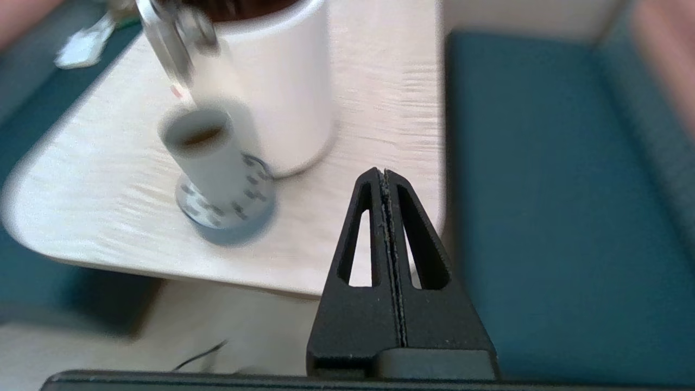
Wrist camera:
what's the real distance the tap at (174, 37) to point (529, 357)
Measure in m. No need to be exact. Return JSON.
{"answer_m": 0.74}
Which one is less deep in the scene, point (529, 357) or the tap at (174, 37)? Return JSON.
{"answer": "tap at (174, 37)"}
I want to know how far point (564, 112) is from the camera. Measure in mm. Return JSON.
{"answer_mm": 1008}
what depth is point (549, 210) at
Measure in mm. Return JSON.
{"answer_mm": 823}
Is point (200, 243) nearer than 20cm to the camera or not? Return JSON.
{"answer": false}
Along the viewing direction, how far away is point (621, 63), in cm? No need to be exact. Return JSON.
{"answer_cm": 110}
